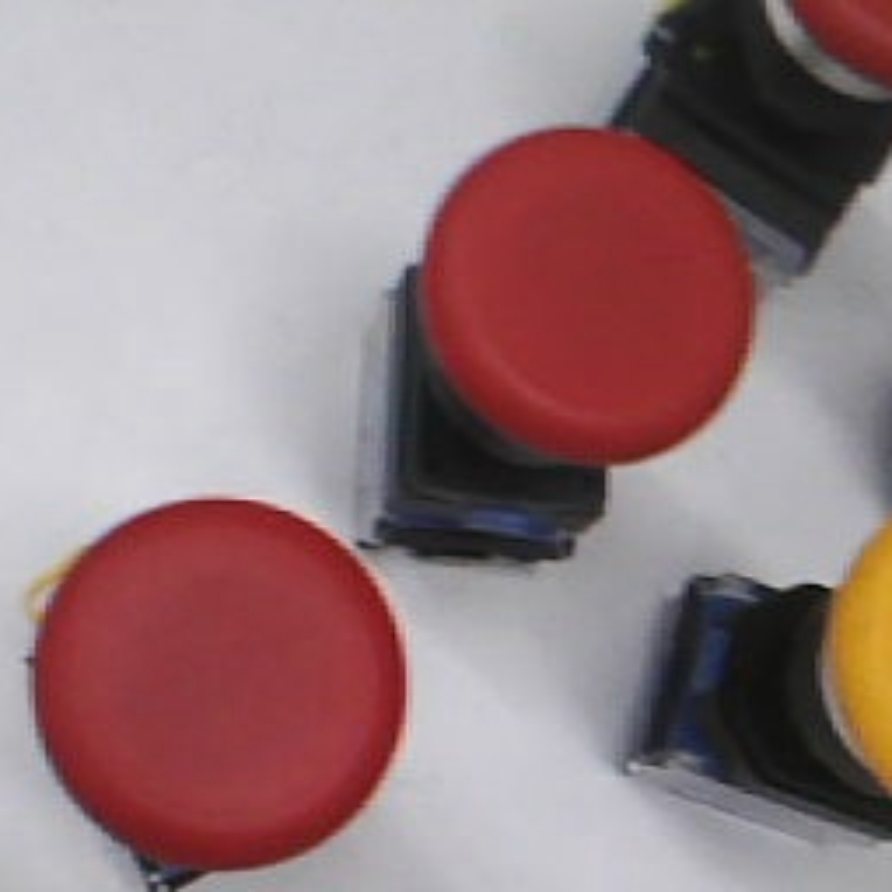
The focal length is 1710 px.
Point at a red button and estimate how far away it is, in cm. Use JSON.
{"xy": [218, 648], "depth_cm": 17.4}
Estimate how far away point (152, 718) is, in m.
0.17
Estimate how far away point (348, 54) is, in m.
0.27
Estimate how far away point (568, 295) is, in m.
0.19
